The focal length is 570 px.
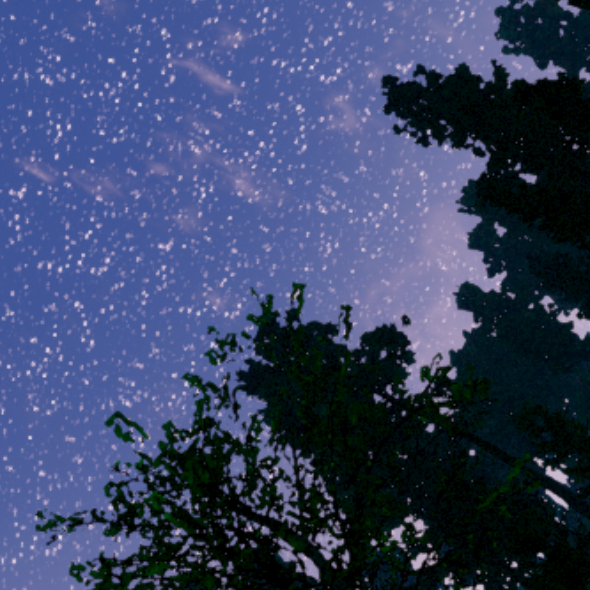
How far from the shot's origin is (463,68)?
6789 cm

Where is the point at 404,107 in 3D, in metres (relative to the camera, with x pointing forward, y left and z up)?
(73.78, -14.14, 23.45)

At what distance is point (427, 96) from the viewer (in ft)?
234

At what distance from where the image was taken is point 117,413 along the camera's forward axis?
1142 centimetres

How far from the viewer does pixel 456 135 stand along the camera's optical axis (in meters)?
64.1

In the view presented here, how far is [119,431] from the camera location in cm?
1149

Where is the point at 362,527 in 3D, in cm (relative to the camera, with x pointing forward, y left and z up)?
(1026, -128, -440)

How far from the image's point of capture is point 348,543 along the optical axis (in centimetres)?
1035

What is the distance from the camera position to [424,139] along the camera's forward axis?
71205 mm

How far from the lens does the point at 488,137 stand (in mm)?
66751

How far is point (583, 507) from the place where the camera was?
204 ft
